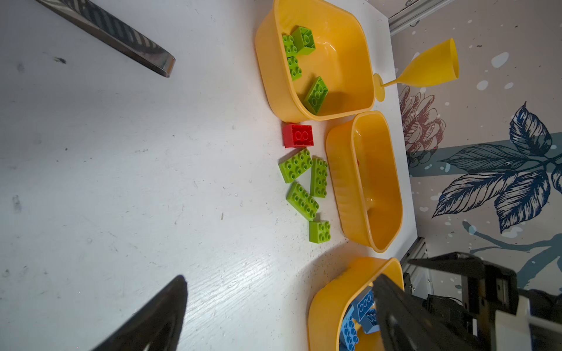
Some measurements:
depth to the blue brick @ (363, 301) - 38.1cm
lateral and vertical fingertip move to the blue brick @ (363, 301) - right: 16.5cm, down: 29.4cm
